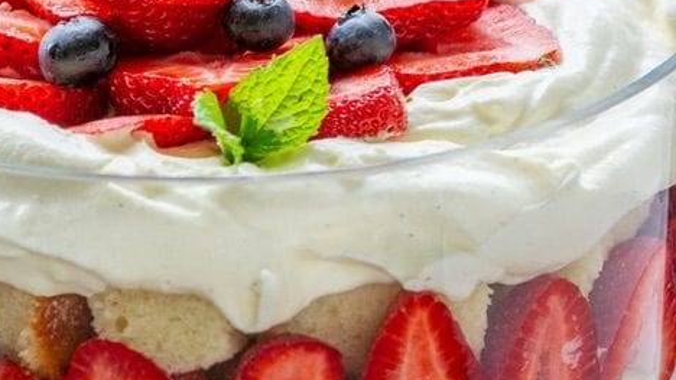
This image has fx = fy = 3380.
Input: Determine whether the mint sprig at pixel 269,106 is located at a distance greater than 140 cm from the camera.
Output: nope
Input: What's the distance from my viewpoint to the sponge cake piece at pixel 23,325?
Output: It's 64.7 cm away.
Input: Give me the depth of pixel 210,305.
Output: Pixel 210,305 sits about 64.0 cm away.
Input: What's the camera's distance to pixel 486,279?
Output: Close to 64.7 cm.
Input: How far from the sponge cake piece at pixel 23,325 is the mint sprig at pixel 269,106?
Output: Looks like 6.6 cm.
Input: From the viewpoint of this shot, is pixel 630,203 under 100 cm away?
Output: yep
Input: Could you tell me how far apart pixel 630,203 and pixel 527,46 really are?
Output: Somewhere around 5.6 cm.
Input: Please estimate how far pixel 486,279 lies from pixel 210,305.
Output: About 5.4 cm, straight-line.
